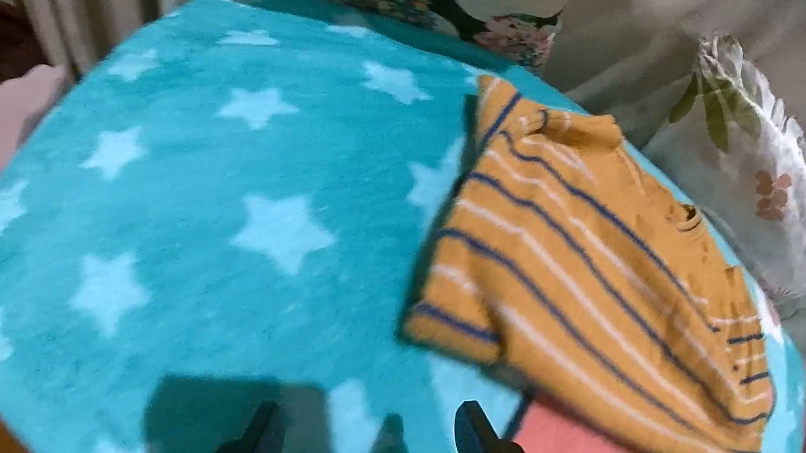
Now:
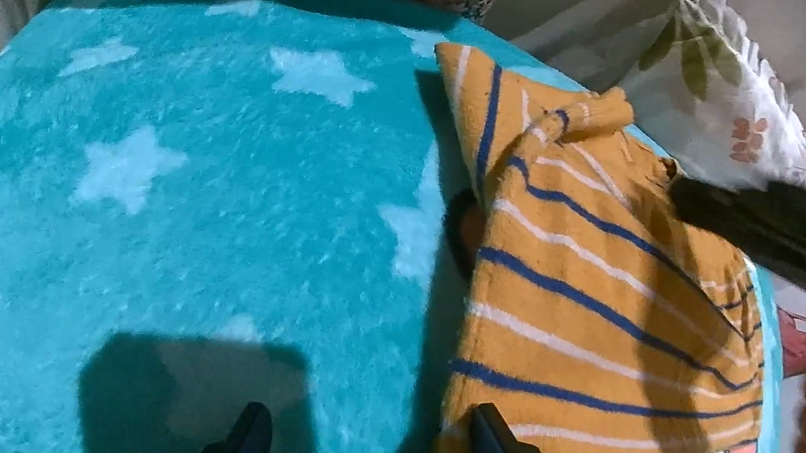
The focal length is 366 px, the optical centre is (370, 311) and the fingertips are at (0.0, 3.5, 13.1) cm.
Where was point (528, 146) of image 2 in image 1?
[513, 125]
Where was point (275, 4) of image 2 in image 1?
[377, 33]
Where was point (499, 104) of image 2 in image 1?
[508, 114]
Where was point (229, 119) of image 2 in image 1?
[329, 95]
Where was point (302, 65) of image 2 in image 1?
[385, 75]
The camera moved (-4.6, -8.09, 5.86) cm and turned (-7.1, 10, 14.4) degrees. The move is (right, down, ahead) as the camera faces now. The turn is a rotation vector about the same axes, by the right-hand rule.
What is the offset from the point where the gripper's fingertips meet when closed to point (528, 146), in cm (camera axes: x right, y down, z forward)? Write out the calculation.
Match in image 1: (513, 125)
Lens distortion: large, but it has little effect on this depth
Corrected for the turn = (513, 125) rotated by (7.1, -10, -14.4) degrees = (395, 50)
Parallax in x = 395 − 528 = -133 px
Pixels from centre = 395 − 370 = 25 px
Depth = (focal length × move right − pixels from centre × move ahead) / parallax = (366 × (-4.6) − 25 × 5.86) / (-133) = (-1683.6 − 146.5) / (-133) = -1830.1 / (-133) = 13.8 cm
Right of the camera ≈ 6.9 cm
Down from the camera ≈ -7.2 cm
Offset = (right, down, depth) − fingertips = (6.9, -7.2, 13.8) − (0.0, 3.5, 13.1) = (6.9, -10.7, 0.7) cm
If I closed now, would that point be between the fingertips? no
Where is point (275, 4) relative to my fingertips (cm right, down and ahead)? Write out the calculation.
Match in image 1: (377, 33)
Lens distortion: too large to triangulate
Depth ≈ 18.0 cm
Right of the camera ≈ -6.6 cm
Down from the camera ≈ -21.3 cm
Offset = (right, down, depth) − fingertips = (-6.6, -21.3, 18.0) − (0.0, 3.5, 13.1) = (-6.6, -24.8, 4.9) cm
If I closed now, would that point be between the fingertips? no
